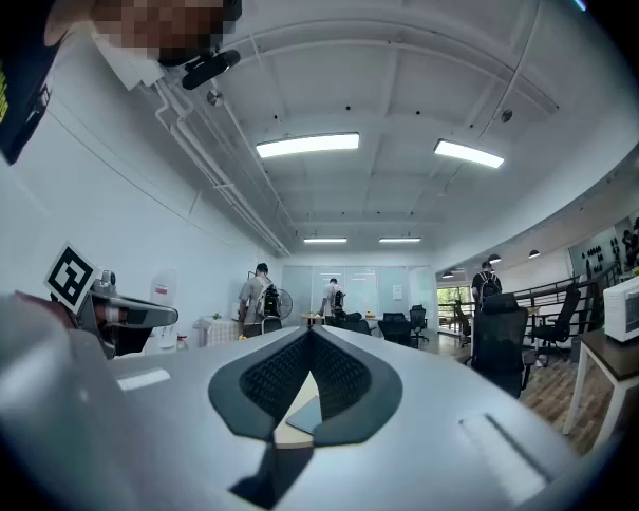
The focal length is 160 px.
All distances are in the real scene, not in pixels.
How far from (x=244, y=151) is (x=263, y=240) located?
8.562 ft

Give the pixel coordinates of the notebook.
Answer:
[306,413]

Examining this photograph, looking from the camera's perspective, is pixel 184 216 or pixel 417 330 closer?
pixel 184 216

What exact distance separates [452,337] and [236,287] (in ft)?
19.24

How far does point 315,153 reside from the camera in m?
2.68

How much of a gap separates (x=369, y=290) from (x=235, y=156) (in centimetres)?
502.6

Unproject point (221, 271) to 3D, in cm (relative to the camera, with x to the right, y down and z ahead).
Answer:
(-188.6, 33.0, 276.4)

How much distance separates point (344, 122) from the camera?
6.387 ft

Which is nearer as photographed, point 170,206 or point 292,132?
point 170,206

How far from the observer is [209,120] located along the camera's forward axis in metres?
1.50

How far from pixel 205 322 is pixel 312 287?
360.3cm

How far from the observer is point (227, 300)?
2893 mm

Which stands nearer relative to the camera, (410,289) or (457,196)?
(457,196)

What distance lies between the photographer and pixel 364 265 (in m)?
5.27

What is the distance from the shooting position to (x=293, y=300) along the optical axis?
517.8 cm

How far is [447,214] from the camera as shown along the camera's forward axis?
13.507 feet

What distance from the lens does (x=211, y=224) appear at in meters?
2.48

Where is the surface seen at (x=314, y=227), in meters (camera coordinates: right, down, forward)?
(-0.174, -0.933, 5.232)
